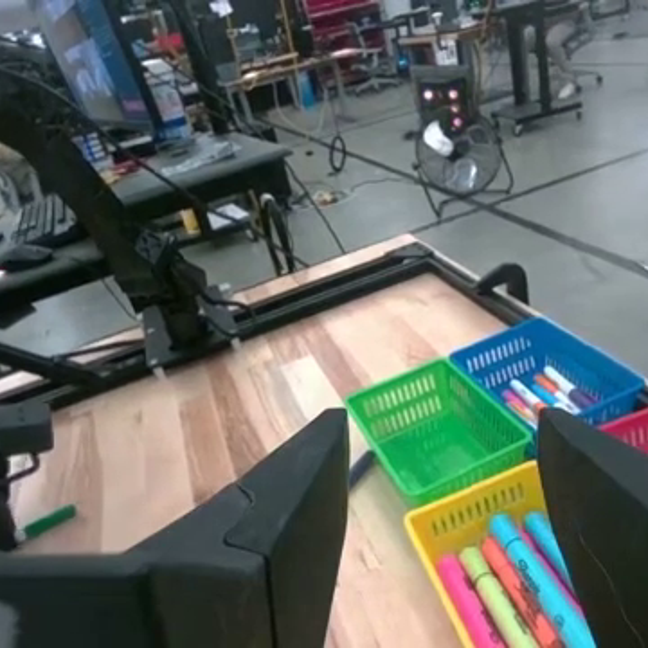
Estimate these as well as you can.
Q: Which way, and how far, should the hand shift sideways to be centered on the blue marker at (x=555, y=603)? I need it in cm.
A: right: 9.4 cm
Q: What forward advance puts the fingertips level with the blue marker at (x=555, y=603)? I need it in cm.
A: roughly 18.1 cm
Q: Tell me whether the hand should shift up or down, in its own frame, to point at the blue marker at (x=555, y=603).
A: down
